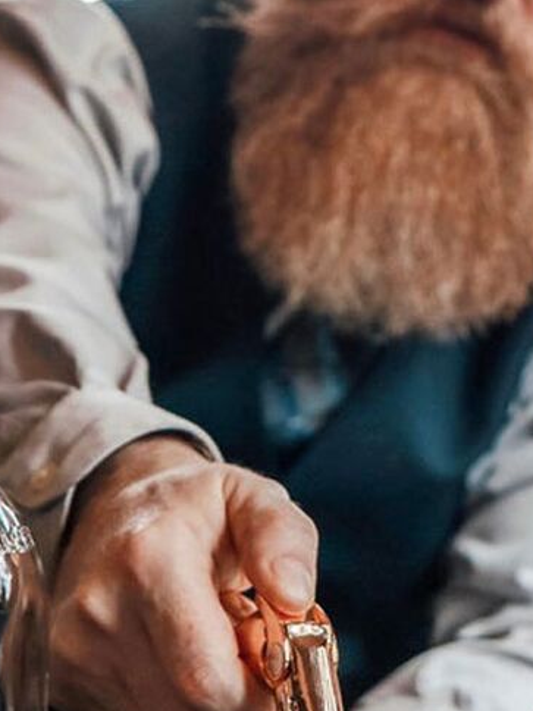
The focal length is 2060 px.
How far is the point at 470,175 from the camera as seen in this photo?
1.13 metres

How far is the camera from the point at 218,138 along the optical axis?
110cm

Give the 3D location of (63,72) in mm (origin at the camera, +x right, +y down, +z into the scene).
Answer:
(-107, -149, 1092)

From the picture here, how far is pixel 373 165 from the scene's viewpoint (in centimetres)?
113

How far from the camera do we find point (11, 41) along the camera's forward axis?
1147 mm

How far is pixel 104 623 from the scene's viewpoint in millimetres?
775

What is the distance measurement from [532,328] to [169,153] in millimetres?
221

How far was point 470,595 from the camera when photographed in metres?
1.07

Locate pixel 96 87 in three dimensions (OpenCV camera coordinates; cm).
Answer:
(-9, -14, 108)

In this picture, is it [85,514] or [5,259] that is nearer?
[85,514]

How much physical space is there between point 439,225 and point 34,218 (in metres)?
0.24

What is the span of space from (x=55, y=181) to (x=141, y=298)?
7 centimetres

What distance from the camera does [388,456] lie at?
3.39 feet

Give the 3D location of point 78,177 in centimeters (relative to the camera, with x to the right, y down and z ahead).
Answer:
(-9, -9, 105)

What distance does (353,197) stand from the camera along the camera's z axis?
3.69 ft

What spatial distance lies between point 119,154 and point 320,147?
0.38 feet

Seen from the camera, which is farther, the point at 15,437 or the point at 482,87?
the point at 482,87

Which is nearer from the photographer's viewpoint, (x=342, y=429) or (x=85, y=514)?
(x=85, y=514)

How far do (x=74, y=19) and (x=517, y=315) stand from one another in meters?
0.29

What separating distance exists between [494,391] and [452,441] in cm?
4

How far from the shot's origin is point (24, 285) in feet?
3.21
